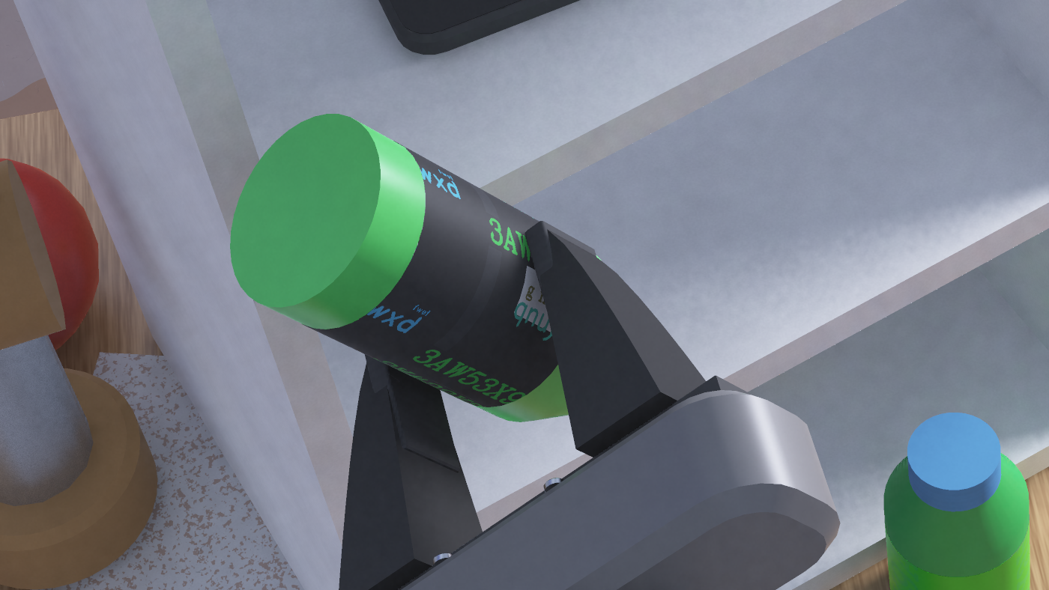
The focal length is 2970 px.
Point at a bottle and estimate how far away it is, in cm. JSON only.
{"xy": [398, 265], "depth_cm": 66.8}
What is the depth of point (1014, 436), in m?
1.06
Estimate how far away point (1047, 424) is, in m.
1.06
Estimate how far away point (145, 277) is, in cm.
105.2
